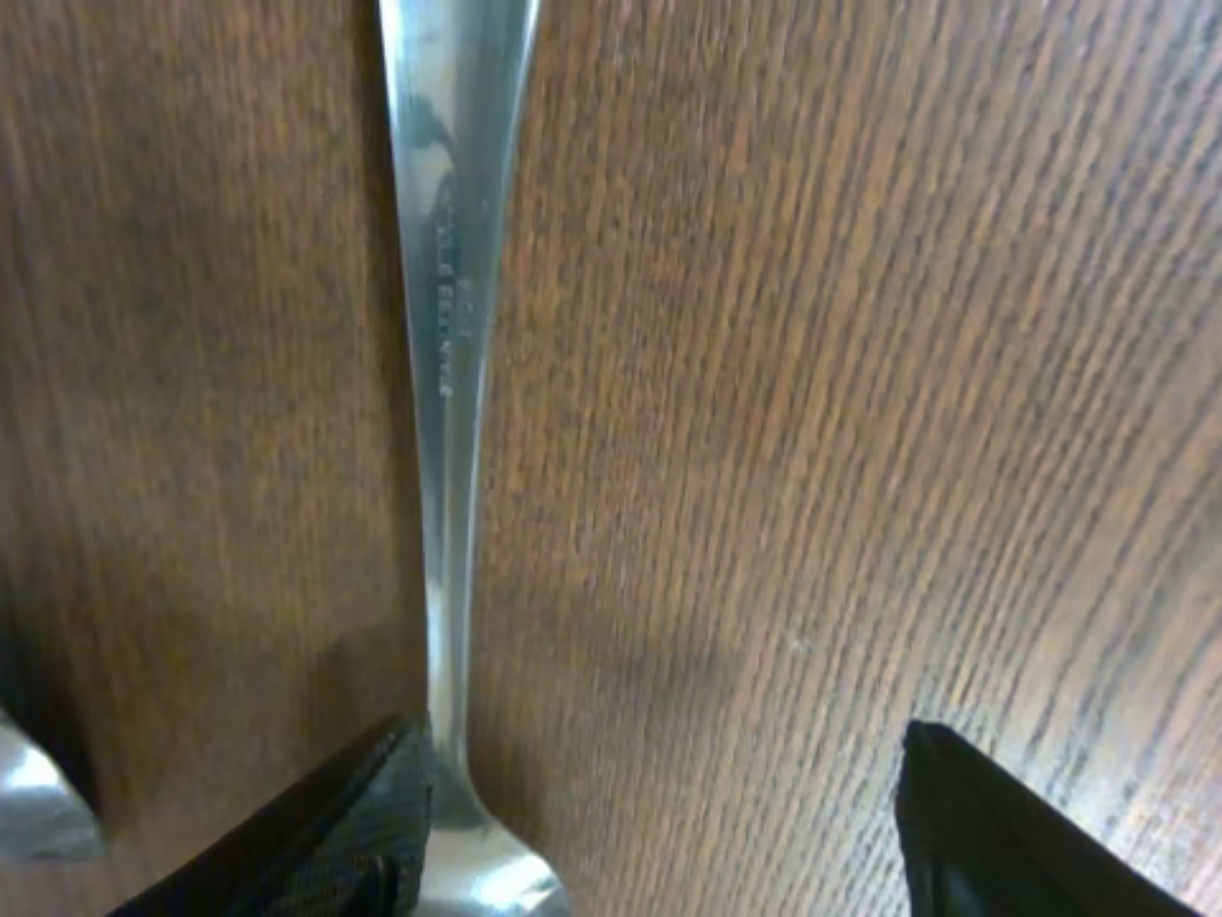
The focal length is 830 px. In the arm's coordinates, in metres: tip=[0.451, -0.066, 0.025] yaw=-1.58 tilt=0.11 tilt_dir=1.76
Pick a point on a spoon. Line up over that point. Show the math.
Spoon: pixel (456, 42)
Going straight down, the gripper lands at: (679, 605)
Offset right in the picture: about -0.025 m
Offset up in the picture: about 0.074 m
Picture right, in the arm's axes = (cos(yaw), sin(yaw)) = (cos(-1.58), sin(-1.58)) = (-0.009, -1.000)
Picture up, in the arm's axes = (-sin(yaw), cos(yaw)) = (1.000, -0.009)
Move = offset right * picture right + offset up * picture up = -0.025 * (-0.009, -1.000) + 0.074 * (1.000, -0.009) = (0.074, 0.024) m
Goal = tip + move = (0.451, -0.066) + (0.074, 0.024) = (0.525, -0.042) m
Distance to move = sqrt(0.074^2 + 0.024^2) = 0.078 m
Already lined up (within 0.02 m)? 0.078 >= 0.02, so no
